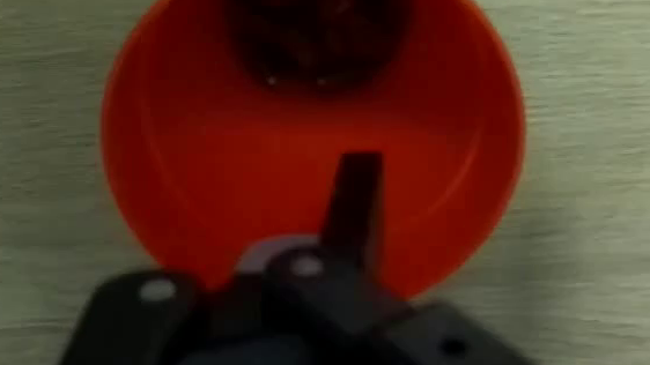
The spot at pixel (x=317, y=180) has a depth from the camera of 232 mm.
The spot at pixel (x=512, y=45) appears at a camera distance of 300 mm.
Along the camera's viewing axis, the spot at pixel (x=617, y=127) is 312 mm out.
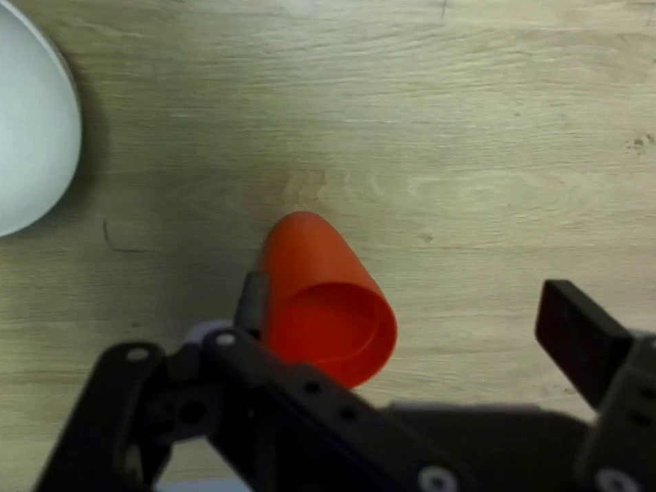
The spot at pixel (x=328, y=103) has a depth from the camera of 364 mm.
The spot at pixel (x=412, y=140) appears at a camera distance of 388 mm.
Along the camera's viewing axis, the spot at pixel (x=238, y=41) is 336 mm out.
